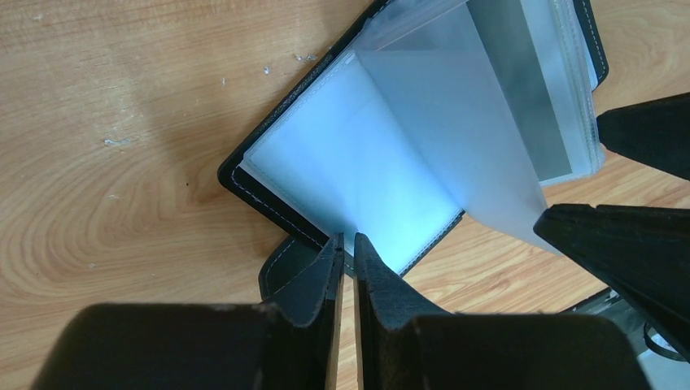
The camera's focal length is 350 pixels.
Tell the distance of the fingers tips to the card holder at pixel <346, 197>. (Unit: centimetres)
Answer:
~2.0 cm
